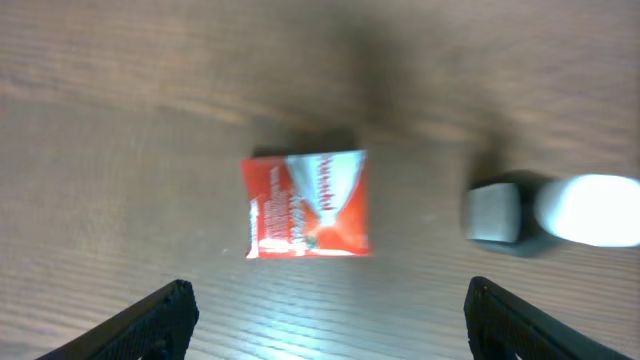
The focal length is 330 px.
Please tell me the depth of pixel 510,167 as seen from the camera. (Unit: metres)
0.251 m

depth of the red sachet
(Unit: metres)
0.215 m

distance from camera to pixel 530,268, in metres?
0.240 m

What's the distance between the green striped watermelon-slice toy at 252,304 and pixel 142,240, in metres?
green striped watermelon-slice toy not visible

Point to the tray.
can't see any tray

